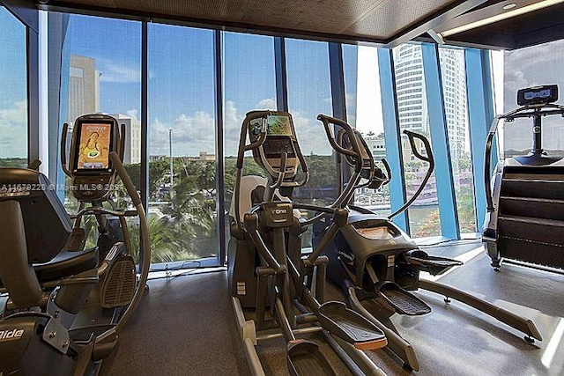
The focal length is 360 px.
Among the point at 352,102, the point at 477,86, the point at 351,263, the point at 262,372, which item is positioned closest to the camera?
the point at 262,372

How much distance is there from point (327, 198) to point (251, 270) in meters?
2.43

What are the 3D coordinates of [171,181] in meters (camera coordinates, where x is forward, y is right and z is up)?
(4.55, -1.38, 0.08)

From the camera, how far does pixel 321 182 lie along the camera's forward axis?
516 cm

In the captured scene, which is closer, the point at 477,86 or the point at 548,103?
the point at 548,103

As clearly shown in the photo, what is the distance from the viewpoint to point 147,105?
172 inches

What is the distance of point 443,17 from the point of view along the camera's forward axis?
11.8ft

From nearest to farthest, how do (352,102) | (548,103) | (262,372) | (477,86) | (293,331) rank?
1. (262,372)
2. (293,331)
3. (548,103)
4. (352,102)
5. (477,86)

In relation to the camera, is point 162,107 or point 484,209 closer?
point 162,107

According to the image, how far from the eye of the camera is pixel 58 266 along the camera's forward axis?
2223mm

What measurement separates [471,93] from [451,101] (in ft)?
1.55

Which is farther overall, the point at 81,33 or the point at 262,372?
the point at 81,33

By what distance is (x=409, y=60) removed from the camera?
18.9 feet

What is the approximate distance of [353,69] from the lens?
208 inches

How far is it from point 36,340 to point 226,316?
1636 mm

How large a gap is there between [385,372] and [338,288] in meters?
1.40

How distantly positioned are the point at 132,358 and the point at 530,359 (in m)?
2.56

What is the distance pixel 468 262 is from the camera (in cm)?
445

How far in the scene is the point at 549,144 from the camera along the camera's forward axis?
18.1 feet

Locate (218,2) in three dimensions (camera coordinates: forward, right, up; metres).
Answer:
(3.27, -0.57, 1.67)

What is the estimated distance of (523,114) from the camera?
4.20m

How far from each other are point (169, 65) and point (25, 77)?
4.94ft

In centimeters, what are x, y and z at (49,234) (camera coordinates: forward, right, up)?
(174, -111, -22)
